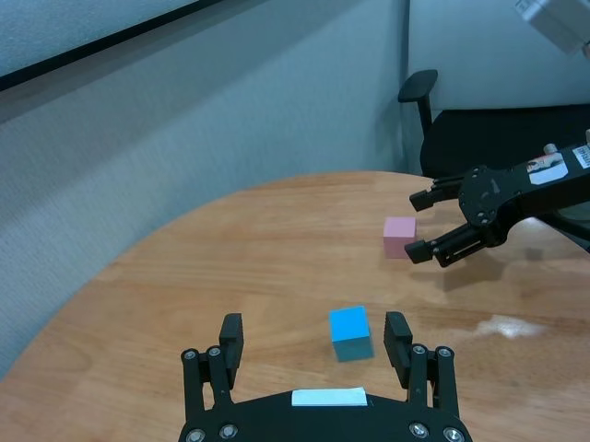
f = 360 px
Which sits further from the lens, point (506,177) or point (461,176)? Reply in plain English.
From the camera's viewpoint, the farther of point (461,176) and point (506,177) is point (461,176).

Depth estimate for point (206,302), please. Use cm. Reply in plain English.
In this image, the depth of point (206,302) is roughly 39.3 cm.

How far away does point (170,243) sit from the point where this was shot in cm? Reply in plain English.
Point (170,243) is at a depth of 50.0 cm.

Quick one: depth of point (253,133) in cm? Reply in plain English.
From the viewpoint of this photo, point (253,133) is 70.2 cm away.

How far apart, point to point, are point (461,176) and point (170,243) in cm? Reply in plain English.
Point (461,176) and point (170,243) are 37.2 cm apart.

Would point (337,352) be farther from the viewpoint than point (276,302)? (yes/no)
no

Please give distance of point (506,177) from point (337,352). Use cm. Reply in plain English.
Going straight from point (506,177) to point (337,352) covers 20.1 cm.

